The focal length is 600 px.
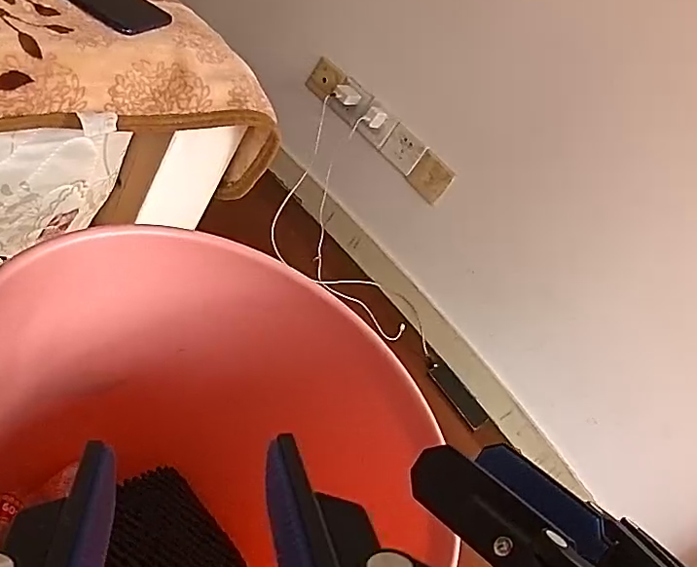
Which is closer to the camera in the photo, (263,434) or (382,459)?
(382,459)

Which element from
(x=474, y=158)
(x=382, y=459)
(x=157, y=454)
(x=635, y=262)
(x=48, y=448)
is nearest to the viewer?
(x=382, y=459)

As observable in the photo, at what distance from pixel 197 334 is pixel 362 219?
3.620 feet

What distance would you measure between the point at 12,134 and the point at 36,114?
31 millimetres

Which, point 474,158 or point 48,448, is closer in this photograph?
point 48,448

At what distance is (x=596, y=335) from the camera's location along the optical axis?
1191 millimetres

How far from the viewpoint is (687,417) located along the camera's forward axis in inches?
44.24

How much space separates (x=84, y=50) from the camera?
1.323ft

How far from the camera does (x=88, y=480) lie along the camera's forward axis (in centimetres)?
9.3

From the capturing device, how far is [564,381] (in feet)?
4.082

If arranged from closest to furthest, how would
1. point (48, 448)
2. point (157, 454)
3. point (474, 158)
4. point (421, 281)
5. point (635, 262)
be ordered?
1. point (48, 448)
2. point (157, 454)
3. point (635, 262)
4. point (474, 158)
5. point (421, 281)

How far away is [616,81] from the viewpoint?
1.056 meters

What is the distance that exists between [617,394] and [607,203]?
393 mm

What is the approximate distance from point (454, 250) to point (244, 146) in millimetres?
797

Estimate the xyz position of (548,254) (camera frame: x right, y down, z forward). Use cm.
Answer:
(42.3, -6.0, 120.7)

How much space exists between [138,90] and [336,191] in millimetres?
980

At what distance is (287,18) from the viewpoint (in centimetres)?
138.2

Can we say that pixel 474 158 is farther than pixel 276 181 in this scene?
No

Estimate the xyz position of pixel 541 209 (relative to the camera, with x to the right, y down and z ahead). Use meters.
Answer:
(0.406, -0.149, 1.195)

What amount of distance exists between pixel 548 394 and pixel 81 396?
1142 millimetres

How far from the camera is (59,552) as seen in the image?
0.073 m

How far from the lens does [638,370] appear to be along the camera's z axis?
116.1 centimetres

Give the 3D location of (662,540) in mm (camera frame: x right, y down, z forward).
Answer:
(783, 571, 1189)
